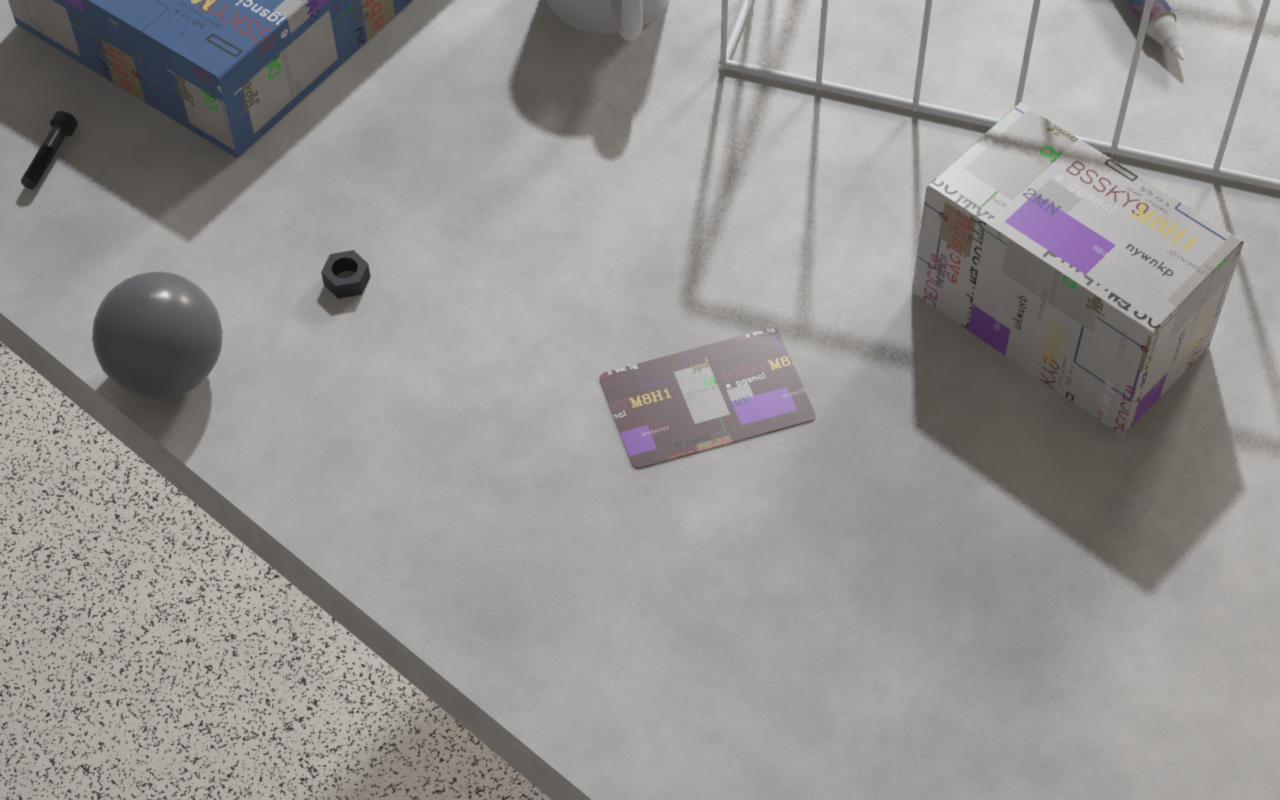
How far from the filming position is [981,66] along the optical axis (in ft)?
3.69

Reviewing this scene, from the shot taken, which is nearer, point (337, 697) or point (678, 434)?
point (678, 434)

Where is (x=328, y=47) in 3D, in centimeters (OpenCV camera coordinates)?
(-15.4, -17.4, 111.1)

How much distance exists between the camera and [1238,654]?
36.73 inches

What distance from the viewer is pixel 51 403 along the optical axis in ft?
7.03

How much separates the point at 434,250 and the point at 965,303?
0.25 meters

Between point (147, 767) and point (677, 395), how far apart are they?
1.06 meters

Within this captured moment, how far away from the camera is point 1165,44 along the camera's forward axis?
111.8cm

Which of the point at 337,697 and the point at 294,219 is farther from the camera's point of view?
the point at 337,697

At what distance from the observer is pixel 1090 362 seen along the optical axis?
0.98m

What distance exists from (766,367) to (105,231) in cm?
32.3

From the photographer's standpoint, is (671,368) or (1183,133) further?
(1183,133)

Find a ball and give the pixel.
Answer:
[157, 335]

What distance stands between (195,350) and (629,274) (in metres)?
0.20

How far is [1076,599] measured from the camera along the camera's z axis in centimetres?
94.9

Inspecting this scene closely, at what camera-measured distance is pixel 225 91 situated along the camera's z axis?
1057mm

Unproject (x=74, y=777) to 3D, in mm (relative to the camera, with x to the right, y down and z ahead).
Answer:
(-483, 322, 1919)

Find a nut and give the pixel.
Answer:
[342, 265]

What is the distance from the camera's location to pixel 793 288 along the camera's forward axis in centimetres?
104.5
